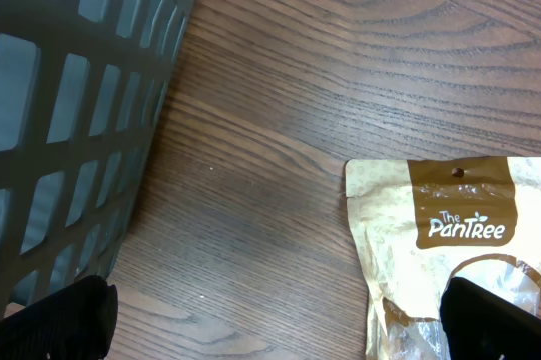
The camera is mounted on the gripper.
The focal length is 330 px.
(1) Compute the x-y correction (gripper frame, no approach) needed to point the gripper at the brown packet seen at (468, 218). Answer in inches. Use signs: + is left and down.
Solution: (-5.3, 1.8)
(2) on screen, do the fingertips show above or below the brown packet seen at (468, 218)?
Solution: below
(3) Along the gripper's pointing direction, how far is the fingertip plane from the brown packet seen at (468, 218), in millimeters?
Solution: 113
